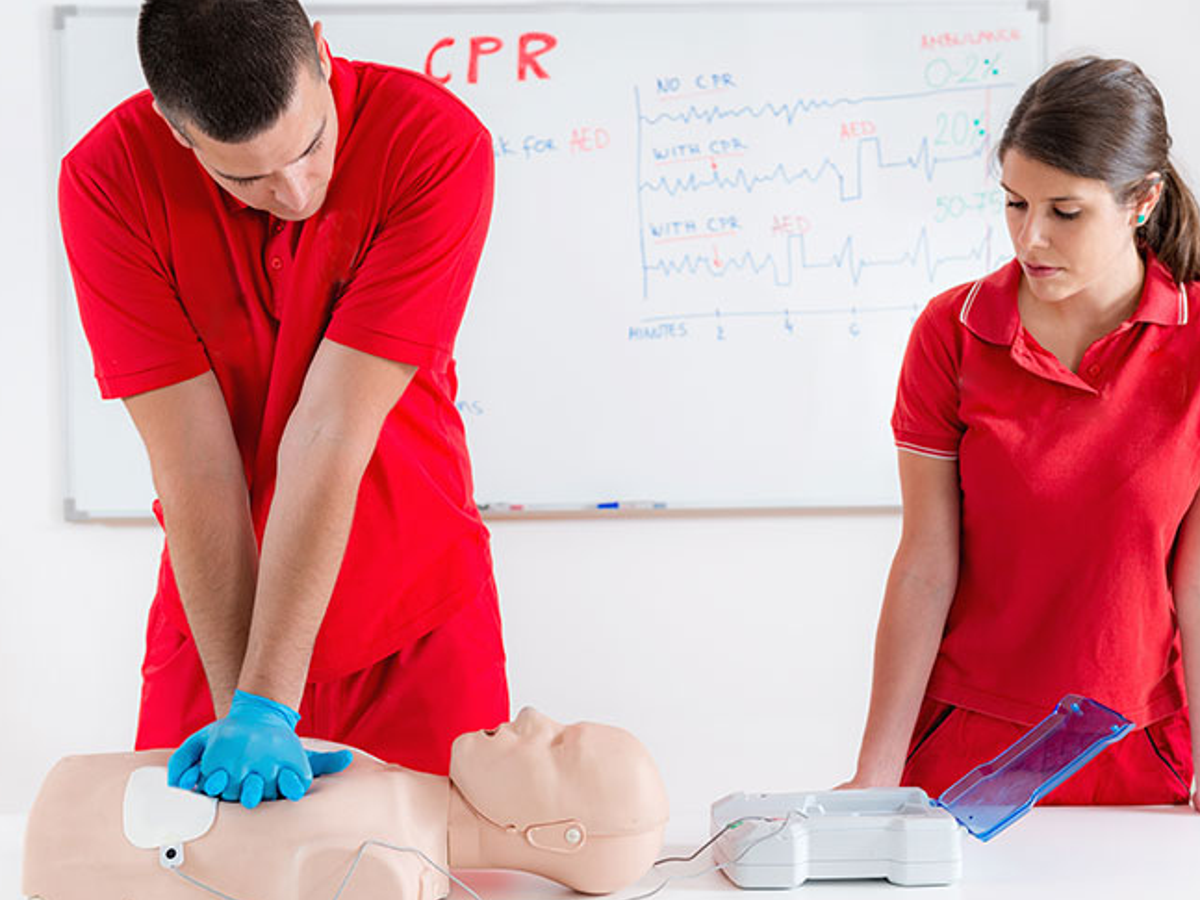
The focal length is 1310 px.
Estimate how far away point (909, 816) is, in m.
1.176
